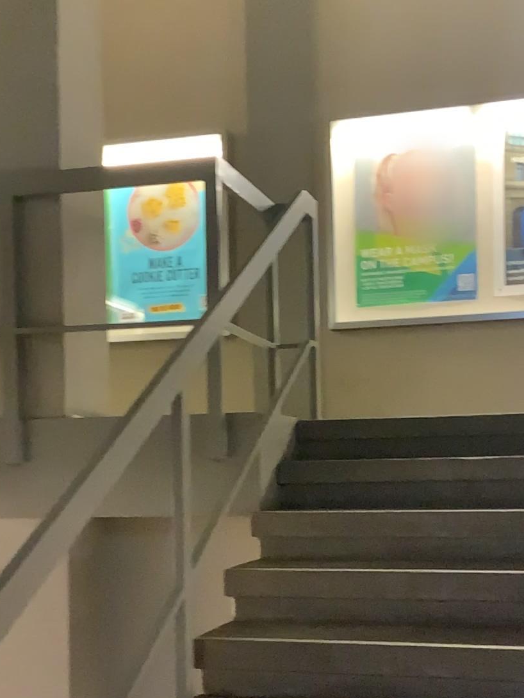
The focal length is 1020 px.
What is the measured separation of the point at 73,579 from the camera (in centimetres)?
385

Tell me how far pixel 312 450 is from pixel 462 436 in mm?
557

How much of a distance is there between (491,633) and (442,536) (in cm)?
51

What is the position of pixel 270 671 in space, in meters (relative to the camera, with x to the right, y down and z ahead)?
(0.02, 0.88, 2.72)

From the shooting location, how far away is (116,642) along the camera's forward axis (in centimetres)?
382

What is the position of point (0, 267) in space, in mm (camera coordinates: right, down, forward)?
(-952, -292, 3812)

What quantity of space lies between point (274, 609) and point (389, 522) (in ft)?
1.68

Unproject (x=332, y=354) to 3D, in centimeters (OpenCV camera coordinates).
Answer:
(30, 2, 438)

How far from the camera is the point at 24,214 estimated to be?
3.85m

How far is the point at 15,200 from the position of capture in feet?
12.6

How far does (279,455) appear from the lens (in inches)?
148

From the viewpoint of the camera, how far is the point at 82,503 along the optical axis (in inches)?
82.2

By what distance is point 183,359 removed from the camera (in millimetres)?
2812

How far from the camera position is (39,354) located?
12.5 ft

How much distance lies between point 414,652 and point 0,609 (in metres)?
1.29

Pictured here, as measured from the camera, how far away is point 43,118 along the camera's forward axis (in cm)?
392
